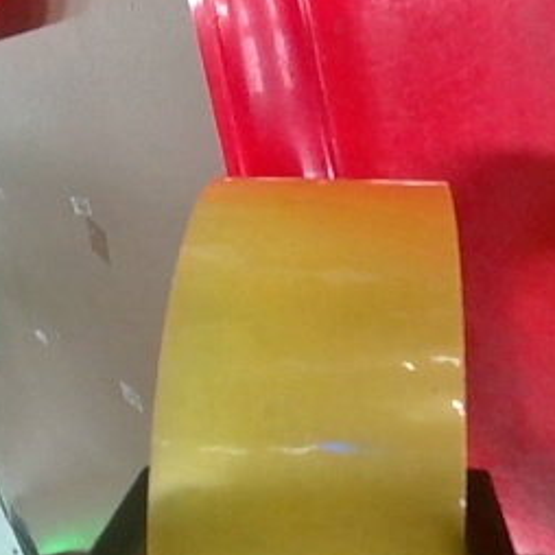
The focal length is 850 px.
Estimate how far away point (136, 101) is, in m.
0.405
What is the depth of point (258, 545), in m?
0.127
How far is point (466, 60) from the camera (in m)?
0.218
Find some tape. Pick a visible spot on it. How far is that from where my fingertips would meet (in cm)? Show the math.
Where the fingertips would meet: pixel (321, 514), depth ≈ 16.4 cm
Tape: pixel (309, 424), depth ≈ 13.0 cm
Forward = object depth - fingertip depth = 13.0 - 16.4 = -3.4 cm
Right of the fingertips ≈ 0.0 cm
Down from the fingertips ≈ -2.6 cm
Total distance = sqrt(forward^2 + right^2 + down^2) = sqrt((-3.4)^2 + 0.0^2 + (-2.6)^2) = 4.3 cm
